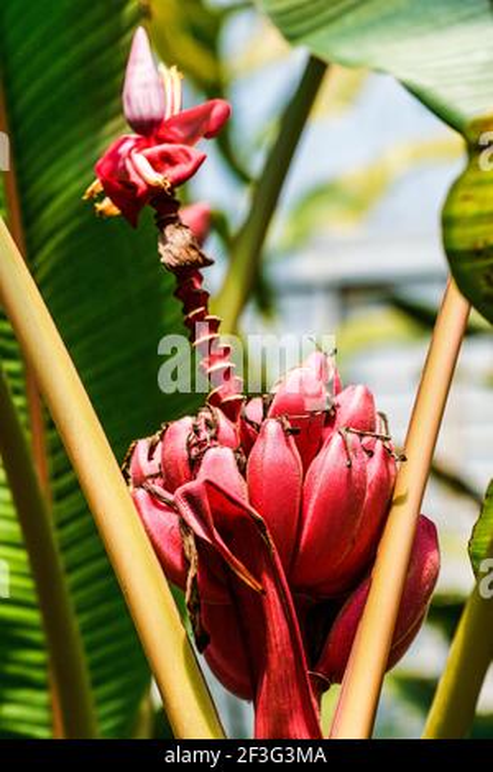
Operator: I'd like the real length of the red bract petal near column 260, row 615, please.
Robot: 14.7 cm
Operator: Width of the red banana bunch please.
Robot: 15.5 cm
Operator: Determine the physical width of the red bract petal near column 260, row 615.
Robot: 4.5 cm
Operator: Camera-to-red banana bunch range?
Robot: 115.3 cm
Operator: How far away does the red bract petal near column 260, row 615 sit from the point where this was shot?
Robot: 113.2 cm
